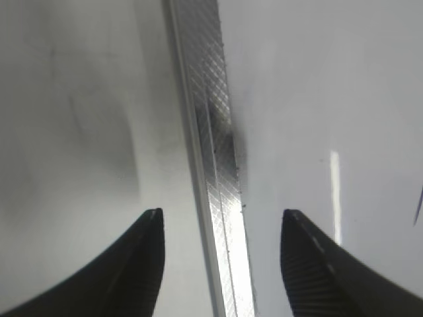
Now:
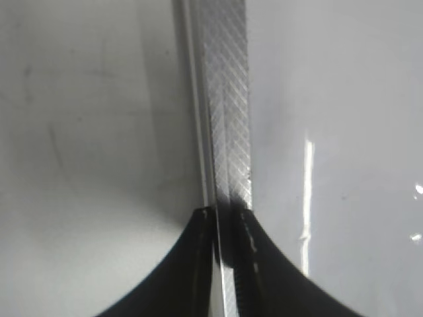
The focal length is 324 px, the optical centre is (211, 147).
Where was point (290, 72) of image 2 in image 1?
[265, 54]
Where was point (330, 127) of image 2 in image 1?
[304, 101]
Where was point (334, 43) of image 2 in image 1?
[301, 31]
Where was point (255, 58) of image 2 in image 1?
[234, 43]
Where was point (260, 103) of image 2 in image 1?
[241, 80]
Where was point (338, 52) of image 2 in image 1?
[305, 38]
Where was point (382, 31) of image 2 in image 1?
[343, 20]
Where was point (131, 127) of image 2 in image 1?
[137, 99]
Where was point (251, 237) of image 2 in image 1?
on the gripper
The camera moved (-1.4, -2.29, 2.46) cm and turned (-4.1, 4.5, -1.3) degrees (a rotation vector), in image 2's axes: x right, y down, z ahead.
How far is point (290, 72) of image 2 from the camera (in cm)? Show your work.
Same point in image 1: (265, 54)
Lens distortion: small
Corrected for the turn = (265, 54) rotated by (4.1, -4.5, 1.3) degrees = (242, 30)
Parallax in x = 242 − 290 = -48 px
Pixels from centre = 242 − 211 = 31 px
Depth = (focal length × move right − pixels from centre × move ahead) / parallax = (324 × (-1.4) − 31 × 2.46) / (-48) = (-453.6 − 76.26) / (-48) = -529.86 / (-48) = 11.0 cm
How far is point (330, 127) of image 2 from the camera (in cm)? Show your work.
Same point in image 1: (304, 101)
Lens distortion: small
Corrected for the turn = (304, 101) rotated by (4.1, -4.5, 1.3) degrees = (279, 80)
Parallax in x = 279 − 330 = -51 px
Pixels from centre = 279 − 211 = 68 px
Depth = (focal length × move right − pixels from centre × move ahead) / parallax = (324 × (-1.4) − 68 × 2.46) / (-51) = (-453.6 − 167.28) / (-51) = -620.88 / (-51) = 12.2 cm
